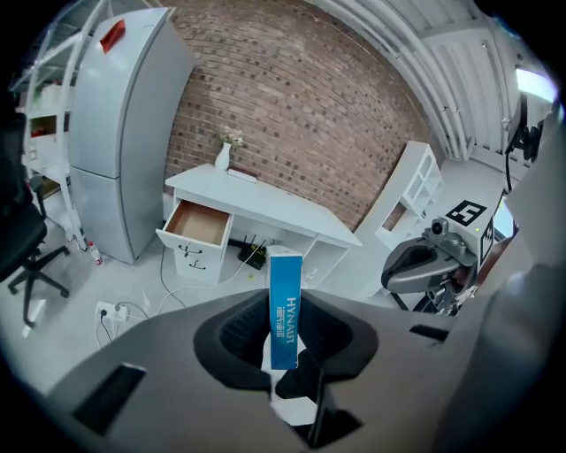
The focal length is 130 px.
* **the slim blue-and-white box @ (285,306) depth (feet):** 0.3
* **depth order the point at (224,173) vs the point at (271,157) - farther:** point at (271,157)
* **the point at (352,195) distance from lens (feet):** 5.1
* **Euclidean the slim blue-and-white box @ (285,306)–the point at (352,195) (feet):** 5.7
